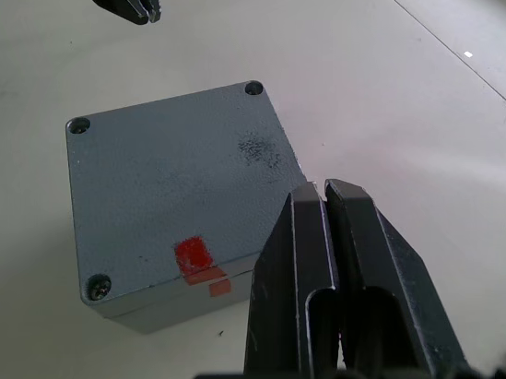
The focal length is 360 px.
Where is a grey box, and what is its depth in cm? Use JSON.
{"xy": [182, 180], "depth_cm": 12.4}
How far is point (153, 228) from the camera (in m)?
0.114
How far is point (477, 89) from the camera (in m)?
0.234
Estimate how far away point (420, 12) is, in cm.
27.7
